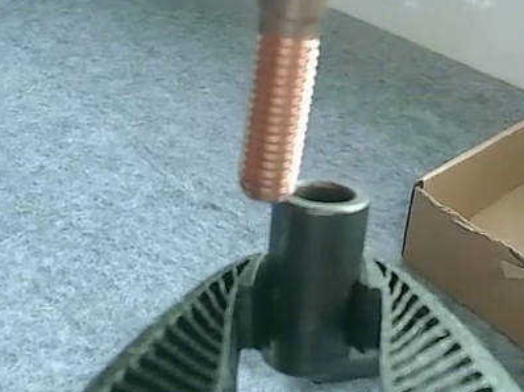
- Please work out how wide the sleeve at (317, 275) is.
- about 0.021 metres
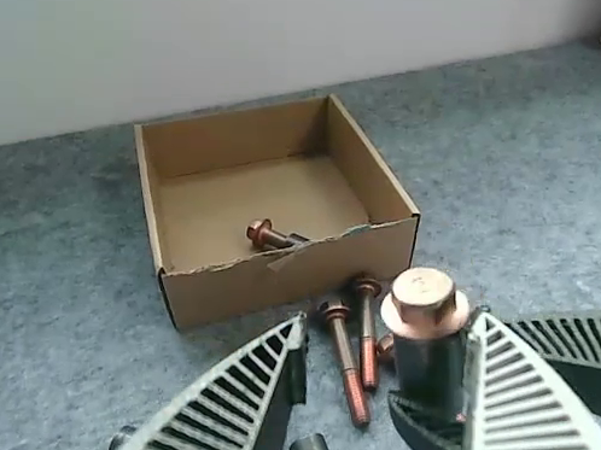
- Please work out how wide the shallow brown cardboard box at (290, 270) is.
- about 0.152 metres
